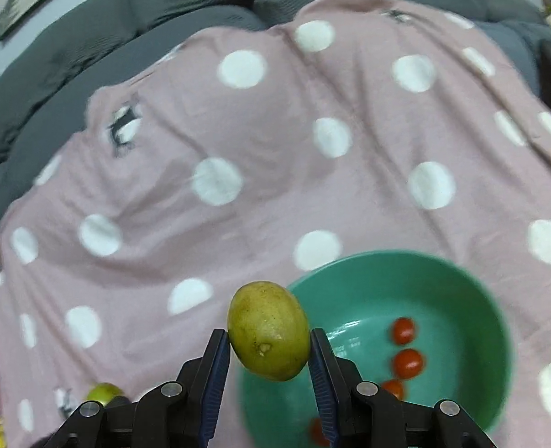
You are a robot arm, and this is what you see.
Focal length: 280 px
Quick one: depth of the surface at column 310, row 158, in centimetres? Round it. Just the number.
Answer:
43
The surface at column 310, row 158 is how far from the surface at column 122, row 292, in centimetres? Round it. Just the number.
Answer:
37
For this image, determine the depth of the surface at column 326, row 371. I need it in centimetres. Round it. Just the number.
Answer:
8
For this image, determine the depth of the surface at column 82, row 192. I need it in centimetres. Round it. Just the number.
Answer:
37
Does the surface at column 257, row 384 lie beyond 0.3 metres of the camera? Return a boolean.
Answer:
False
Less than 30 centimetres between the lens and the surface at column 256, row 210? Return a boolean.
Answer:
False
